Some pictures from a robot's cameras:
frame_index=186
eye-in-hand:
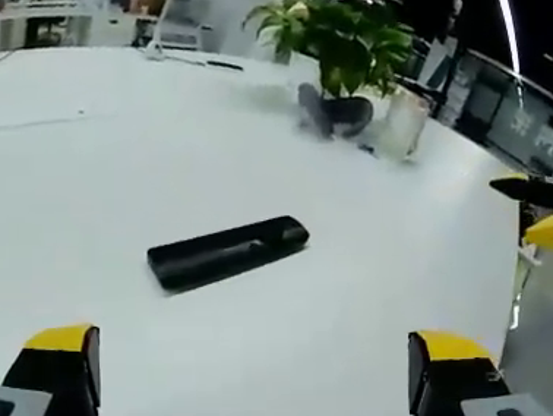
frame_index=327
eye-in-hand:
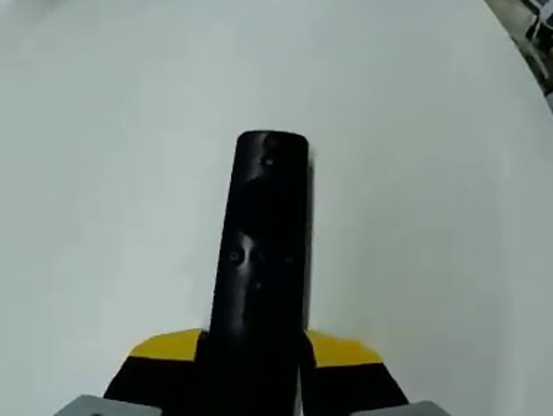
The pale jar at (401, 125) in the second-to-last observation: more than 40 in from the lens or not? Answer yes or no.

No

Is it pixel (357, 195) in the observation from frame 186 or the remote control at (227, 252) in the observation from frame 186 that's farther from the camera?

Pixel (357, 195) in the observation from frame 186

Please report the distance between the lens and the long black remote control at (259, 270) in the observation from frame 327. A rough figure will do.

~5 in

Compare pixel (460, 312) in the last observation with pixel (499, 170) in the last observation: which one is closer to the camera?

Pixel (460, 312) in the last observation

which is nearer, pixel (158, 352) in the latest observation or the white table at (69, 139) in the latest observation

Pixel (158, 352) in the latest observation

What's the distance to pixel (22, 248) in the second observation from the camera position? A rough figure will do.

~5 in

